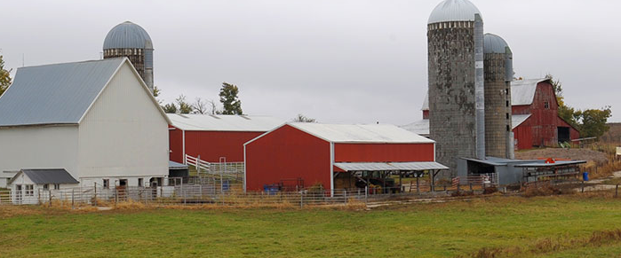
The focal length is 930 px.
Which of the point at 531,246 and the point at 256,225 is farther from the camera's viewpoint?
the point at 256,225

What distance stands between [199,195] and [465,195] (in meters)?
16.6

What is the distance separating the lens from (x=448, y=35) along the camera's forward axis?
6639 cm

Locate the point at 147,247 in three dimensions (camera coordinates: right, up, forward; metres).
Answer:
(-5.40, -3.96, 30.65)

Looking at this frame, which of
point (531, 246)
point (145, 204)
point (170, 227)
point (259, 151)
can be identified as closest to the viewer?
point (531, 246)

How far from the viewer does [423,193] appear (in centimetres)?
5620

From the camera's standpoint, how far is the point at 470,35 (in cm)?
6633

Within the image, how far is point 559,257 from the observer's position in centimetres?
2722

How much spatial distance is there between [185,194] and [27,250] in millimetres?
21088

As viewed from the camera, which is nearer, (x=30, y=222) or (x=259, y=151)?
(x=30, y=222)

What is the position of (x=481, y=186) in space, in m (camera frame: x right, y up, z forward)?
(11.35, -3.85, 62.33)

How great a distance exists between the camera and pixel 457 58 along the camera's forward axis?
66.1 meters

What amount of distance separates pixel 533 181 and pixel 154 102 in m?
26.6

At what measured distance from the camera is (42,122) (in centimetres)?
5278

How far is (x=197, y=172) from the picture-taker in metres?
63.6

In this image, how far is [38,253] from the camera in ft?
96.8

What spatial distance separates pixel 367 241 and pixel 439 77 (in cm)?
3647

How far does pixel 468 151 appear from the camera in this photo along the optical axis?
66.8 metres

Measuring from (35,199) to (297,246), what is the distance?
72.6ft

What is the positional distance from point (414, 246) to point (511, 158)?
143ft

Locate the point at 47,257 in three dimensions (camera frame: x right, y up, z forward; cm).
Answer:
(-810, -397, 2827)

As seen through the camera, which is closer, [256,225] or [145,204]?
[256,225]

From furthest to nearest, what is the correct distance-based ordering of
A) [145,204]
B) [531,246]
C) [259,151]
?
[259,151]
[145,204]
[531,246]
